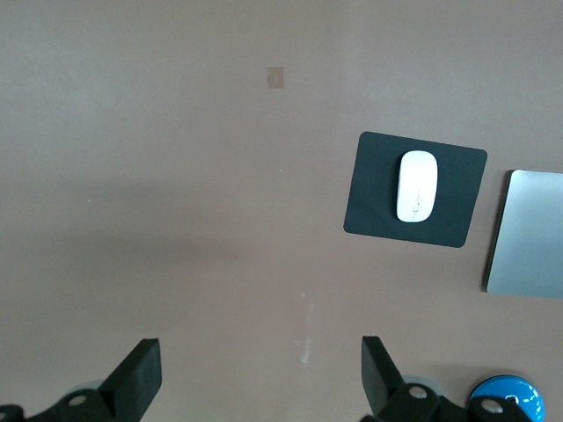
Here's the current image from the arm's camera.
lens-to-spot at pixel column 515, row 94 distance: 52.0 centimetres.
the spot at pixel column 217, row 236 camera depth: 55.4 centimetres.
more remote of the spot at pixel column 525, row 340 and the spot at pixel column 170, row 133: The spot at pixel column 525, row 340.
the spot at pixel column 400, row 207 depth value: 53.2 centimetres.
